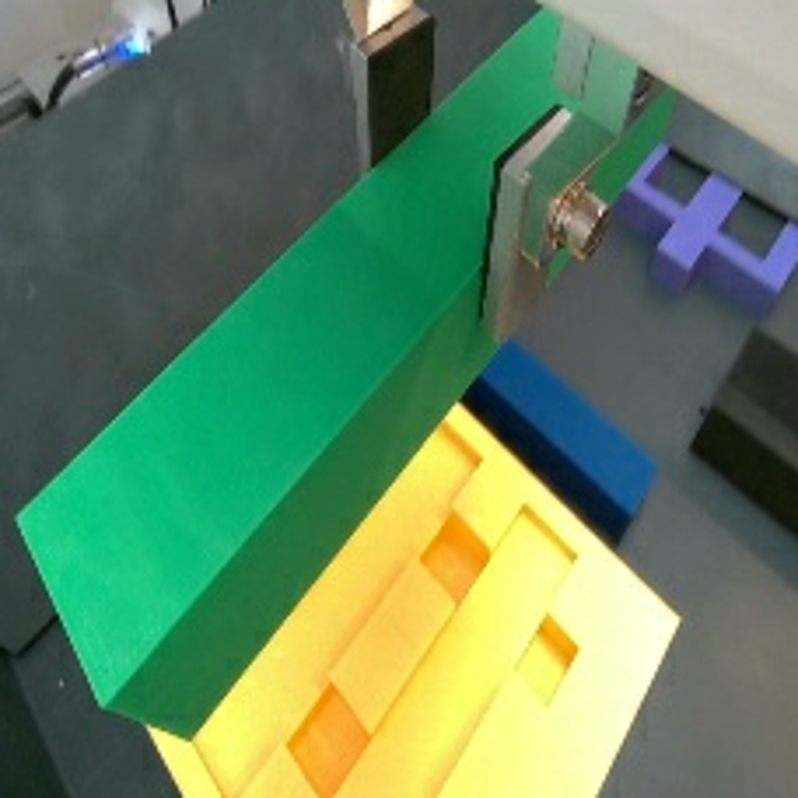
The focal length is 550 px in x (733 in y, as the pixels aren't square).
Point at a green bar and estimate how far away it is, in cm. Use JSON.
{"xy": [187, 533], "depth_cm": 11.4}
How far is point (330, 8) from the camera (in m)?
0.47
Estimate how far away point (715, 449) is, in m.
0.39
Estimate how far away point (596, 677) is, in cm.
29.5
